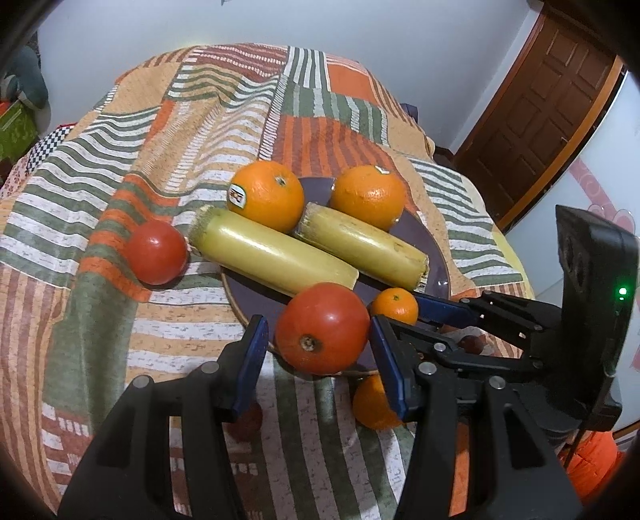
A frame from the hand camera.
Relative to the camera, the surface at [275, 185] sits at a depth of 6.5 in.
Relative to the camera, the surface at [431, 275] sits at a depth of 8.1 in.
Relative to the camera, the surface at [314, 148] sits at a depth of 11.3 in.
